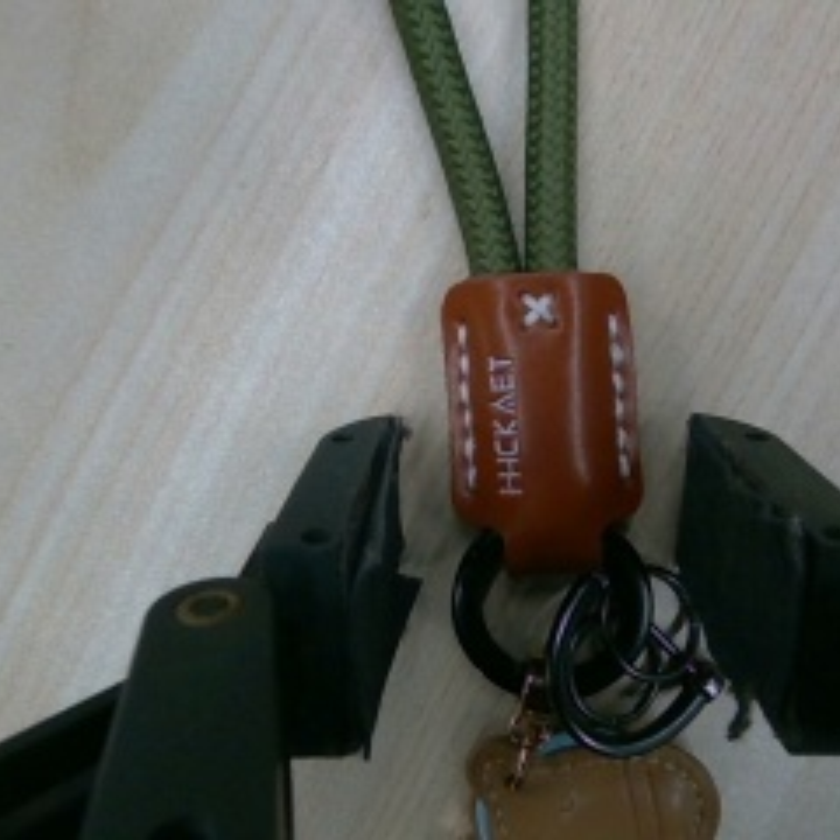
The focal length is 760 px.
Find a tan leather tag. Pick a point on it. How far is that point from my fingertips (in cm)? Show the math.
Where the fingertips would meet: at (548, 470), depth: about 11.4 cm
Tan leather tag: at (600, 796), depth: about 10.5 cm
Forward = object depth - fingertip depth = 10.5 - 11.4 = -0.9 cm
Right of the fingertips: about 0.7 cm
Down from the fingertips: about 4.4 cm
Distance = sqrt(forward^2 + right^2 + down^2) = sqrt((-0.9)^2 + 0.7^2 + 4.4^2) = 4.5 cm
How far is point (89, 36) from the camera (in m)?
0.10
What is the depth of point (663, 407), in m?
0.11
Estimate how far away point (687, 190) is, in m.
0.11
